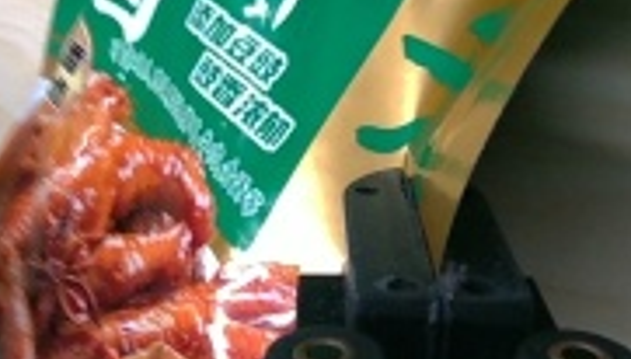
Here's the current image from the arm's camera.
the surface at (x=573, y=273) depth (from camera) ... 12.1 centimeters.
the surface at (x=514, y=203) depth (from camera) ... 12.9 centimeters.
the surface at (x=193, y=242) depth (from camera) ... 12.9 centimeters.
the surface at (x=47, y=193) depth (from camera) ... 16.6 centimeters.
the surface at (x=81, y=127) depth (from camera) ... 16.4 centimeters.
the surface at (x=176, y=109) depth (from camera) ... 14.2 centimeters.
